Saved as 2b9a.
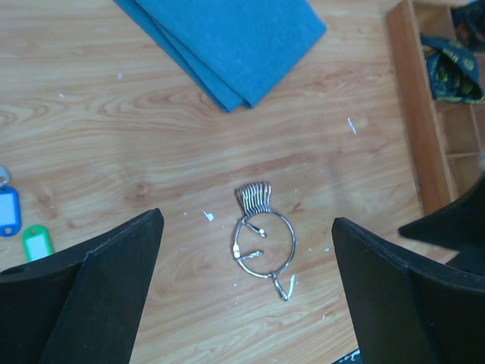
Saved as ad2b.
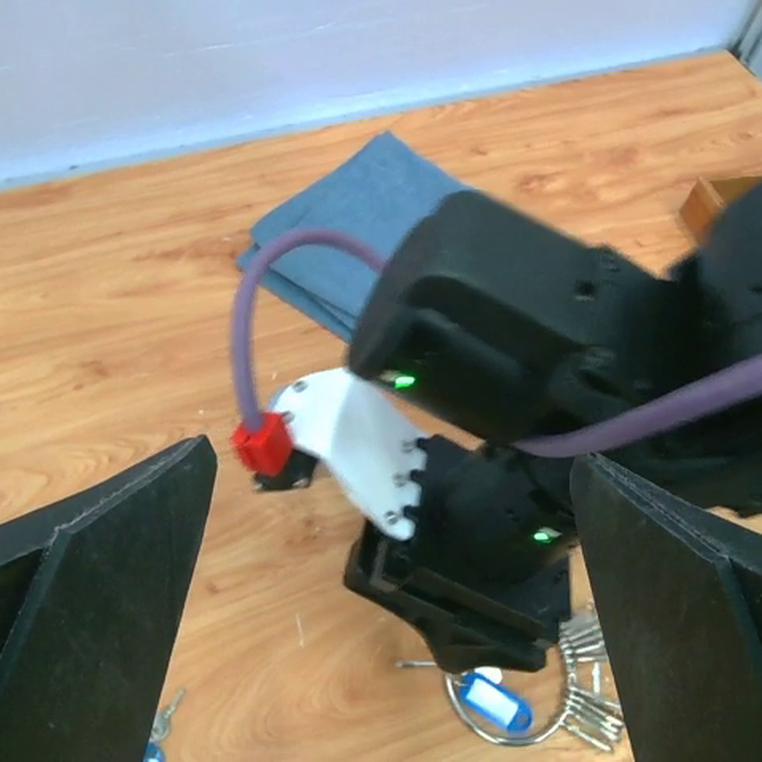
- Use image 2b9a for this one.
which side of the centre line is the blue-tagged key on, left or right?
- left
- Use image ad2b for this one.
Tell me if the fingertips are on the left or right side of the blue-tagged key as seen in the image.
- left
